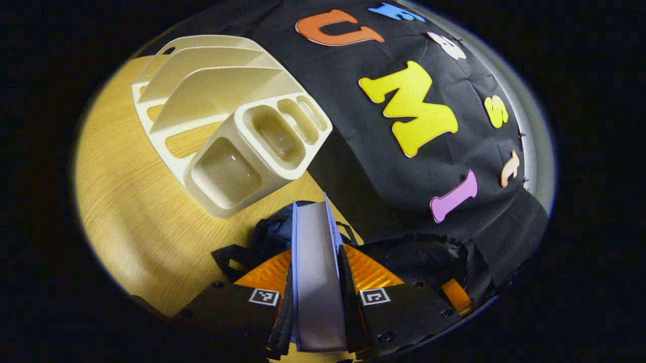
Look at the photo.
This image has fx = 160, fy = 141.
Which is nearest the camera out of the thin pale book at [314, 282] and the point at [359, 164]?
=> thin pale book at [314, 282]
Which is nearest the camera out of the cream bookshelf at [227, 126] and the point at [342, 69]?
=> cream bookshelf at [227, 126]
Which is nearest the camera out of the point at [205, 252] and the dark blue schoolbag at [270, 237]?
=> point at [205, 252]
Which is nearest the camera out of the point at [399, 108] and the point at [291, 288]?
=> point at [291, 288]
